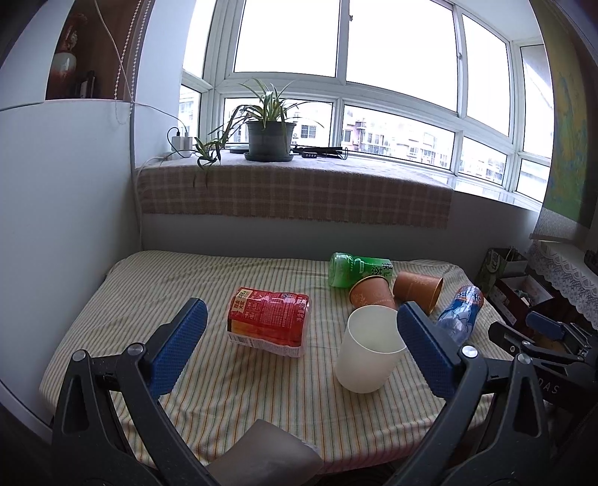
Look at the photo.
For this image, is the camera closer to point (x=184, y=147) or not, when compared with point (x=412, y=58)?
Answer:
Yes
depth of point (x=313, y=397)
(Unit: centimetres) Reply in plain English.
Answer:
Its depth is about 22.0 cm.
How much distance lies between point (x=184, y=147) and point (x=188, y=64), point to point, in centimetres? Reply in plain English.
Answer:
That's roughly 50.8 cm.
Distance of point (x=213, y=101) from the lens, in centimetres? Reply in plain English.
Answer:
Somewhere near 102.3 cm.
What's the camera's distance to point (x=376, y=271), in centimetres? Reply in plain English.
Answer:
I'd estimate 39.9 cm.
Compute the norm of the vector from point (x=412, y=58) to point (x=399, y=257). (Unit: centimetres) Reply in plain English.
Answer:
130.3 cm or so.
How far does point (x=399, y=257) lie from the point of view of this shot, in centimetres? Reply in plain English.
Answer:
I'd estimate 63.1 cm.
